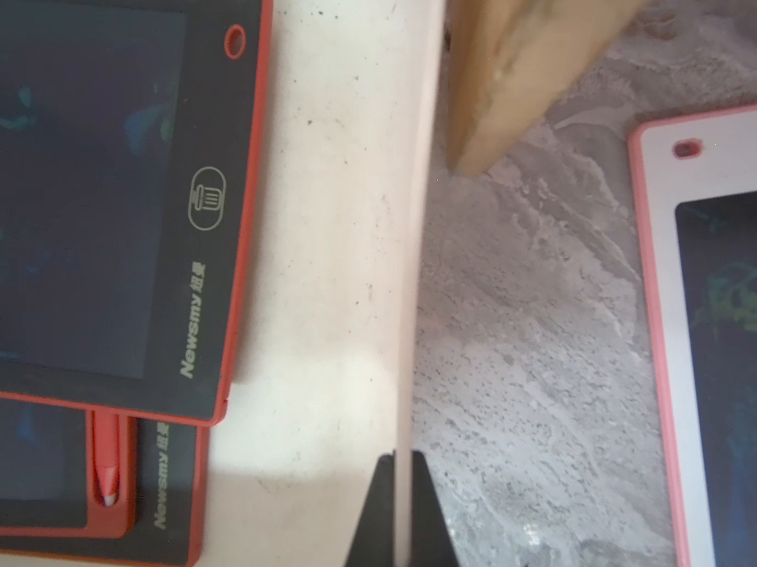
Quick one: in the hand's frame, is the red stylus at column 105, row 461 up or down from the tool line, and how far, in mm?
down 29
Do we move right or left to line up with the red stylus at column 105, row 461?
left
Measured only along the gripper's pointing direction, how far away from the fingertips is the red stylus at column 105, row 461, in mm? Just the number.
25
